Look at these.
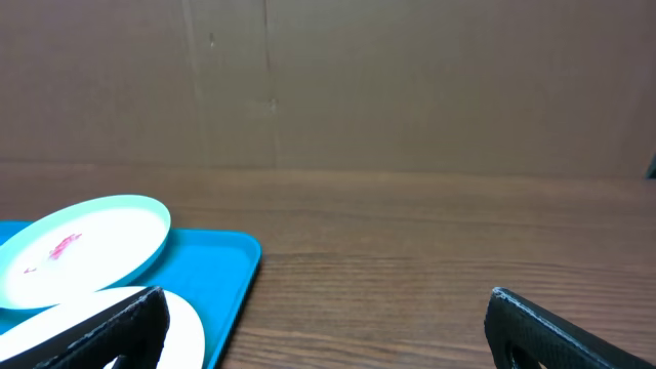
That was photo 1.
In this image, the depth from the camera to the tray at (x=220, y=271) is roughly 37.4 cm.
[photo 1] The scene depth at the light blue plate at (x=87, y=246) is 40.3 cm.
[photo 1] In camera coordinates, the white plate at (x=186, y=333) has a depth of 28.1 cm.
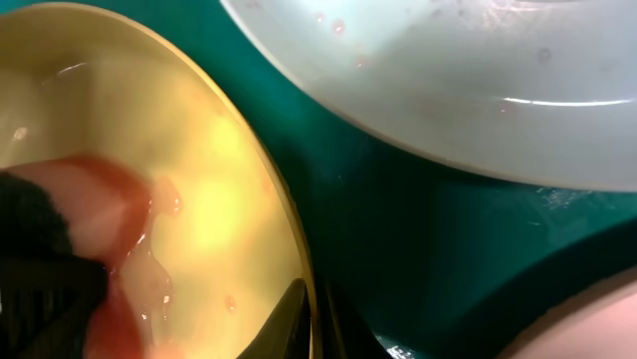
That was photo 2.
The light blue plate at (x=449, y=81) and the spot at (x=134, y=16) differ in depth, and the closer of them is the light blue plate at (x=449, y=81).
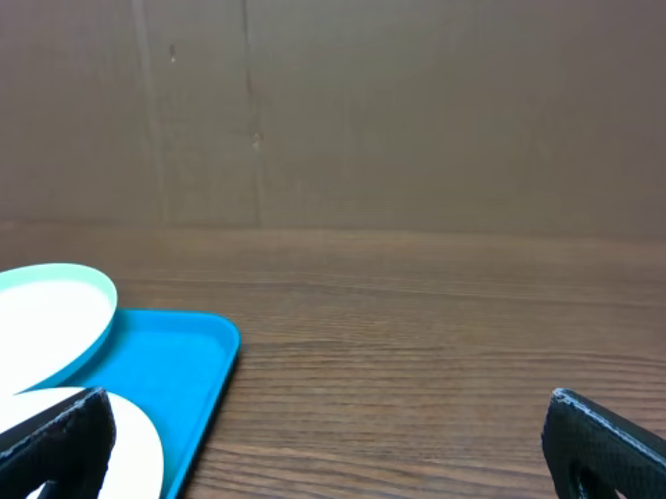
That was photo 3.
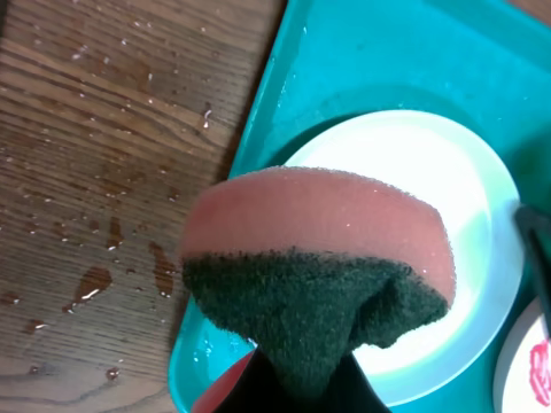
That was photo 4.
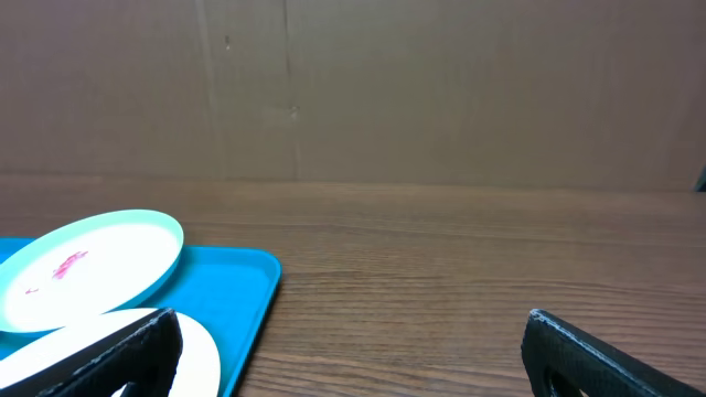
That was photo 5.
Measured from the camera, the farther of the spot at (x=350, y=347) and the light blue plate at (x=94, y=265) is the light blue plate at (x=94, y=265).
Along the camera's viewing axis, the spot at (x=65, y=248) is 42.0 cm out.
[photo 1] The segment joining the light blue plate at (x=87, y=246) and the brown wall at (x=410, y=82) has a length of 51.7 cm.
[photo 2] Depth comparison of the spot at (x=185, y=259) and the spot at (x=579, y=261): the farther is the spot at (x=185, y=259).
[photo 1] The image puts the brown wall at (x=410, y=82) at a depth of 54.9 cm.
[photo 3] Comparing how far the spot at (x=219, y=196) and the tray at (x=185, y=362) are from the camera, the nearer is the tray at (x=185, y=362).
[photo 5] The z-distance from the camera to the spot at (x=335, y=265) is 41.8 cm.
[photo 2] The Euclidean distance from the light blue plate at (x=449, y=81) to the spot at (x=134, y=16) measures 10.8 cm.
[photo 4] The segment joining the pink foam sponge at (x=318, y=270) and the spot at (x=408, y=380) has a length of 23.9 cm.
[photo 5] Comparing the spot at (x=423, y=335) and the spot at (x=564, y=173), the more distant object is the spot at (x=564, y=173).
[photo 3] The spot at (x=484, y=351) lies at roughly 39.4 cm from the camera.
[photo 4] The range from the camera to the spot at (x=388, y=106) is 22.3 cm.
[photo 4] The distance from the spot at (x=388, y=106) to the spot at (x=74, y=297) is 21.2 cm.
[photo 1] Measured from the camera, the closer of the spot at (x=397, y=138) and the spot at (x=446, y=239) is the spot at (x=446, y=239).
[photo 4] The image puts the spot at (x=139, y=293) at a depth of 21.9 cm.
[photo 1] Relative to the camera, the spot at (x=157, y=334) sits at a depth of 9.0 cm.
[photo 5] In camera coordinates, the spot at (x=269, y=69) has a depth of 56.6 cm.
